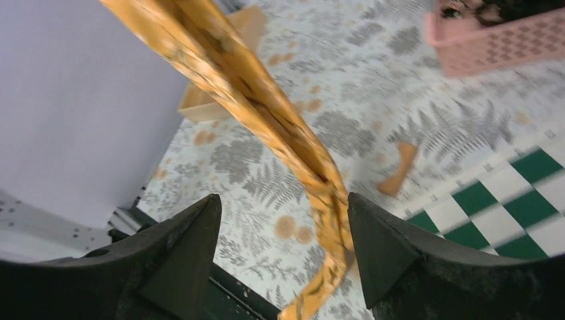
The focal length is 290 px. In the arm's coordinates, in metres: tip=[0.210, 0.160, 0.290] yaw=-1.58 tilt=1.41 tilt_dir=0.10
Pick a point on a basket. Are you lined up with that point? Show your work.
Basket: at (477, 48)
Where the gripper would land if it went straight down: (408, 270)
Gap right in the image ≈ 0.149 m
Gap up in the image ≈ 0.252 m
Image right, in the arm's axes = (cos(yaw), sin(yaw)) = (cos(-1.58), sin(-1.58)) = (-0.009, -1.000)
Image up, in the arm's axes = (-sin(yaw), cos(yaw)) = (1.000, -0.009)
Move = gap right · image right + gap up · image up = 0.149 · (-0.009, -1.000) + 0.252 · (1.000, -0.009) = (0.251, -0.151) m
New position = tip + move = (0.210, 0.160) + (0.251, -0.151) = (0.461, 0.009) m
Length of the move = √(0.251² + (-0.151)²) = 0.293 m
Lined up (within 0.02 m)? 0.293 ≥ 0.02, so no
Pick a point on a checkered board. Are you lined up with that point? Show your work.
Checkered board: at (497, 215)
Where the gripper would land if it went straight down: (408, 270)
Gap right in the image ≈ 0.110 m
Gap up in the image ≈ 0.051 m
Image right, in the arm's axes = (cos(yaw), sin(yaw)) = (cos(-1.58), sin(-1.58)) = (-0.009, -1.000)
Image up, in the arm's axes = (-sin(yaw), cos(yaw)) = (1.000, -0.009)
Move = gap right · image right + gap up · image up = 0.110 · (-0.009, -1.000) + 0.051 · (1.000, -0.009) = (0.050, -0.110) m
New position = tip + move = (0.210, 0.160) + (0.050, -0.110) = (0.260, 0.050) m
Length of the move = √(0.050² + (-0.110)²) = 0.121 m
Lined up (within 0.02 m)? 0.121 ≥ 0.02, so no
